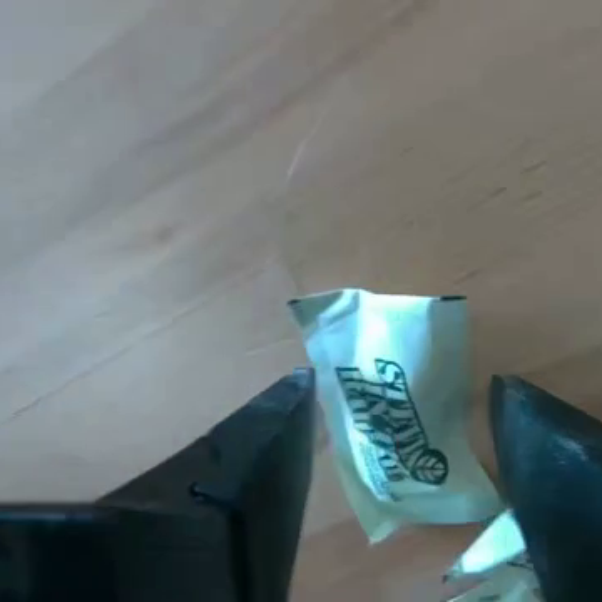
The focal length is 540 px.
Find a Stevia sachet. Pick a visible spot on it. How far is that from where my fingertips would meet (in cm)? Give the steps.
Where the fingertips would meet: at (413, 400), depth ≈ 11.0 cm
Stevia sachet: at (393, 418), depth ≈ 10.0 cm
Forward = object depth − fingertip depth = 10.0 − 11.0 = -1.0 cm
Right of the fingertips ≈ -0.4 cm
Down from the fingertips ≈ 0.2 cm
Distance = √(forward² + right² + down²) = √((-1.0)² + (-0.4)² + 0.2²) = 1.1 cm
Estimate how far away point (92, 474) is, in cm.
12.8
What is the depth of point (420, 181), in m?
0.085
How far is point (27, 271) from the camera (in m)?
0.105
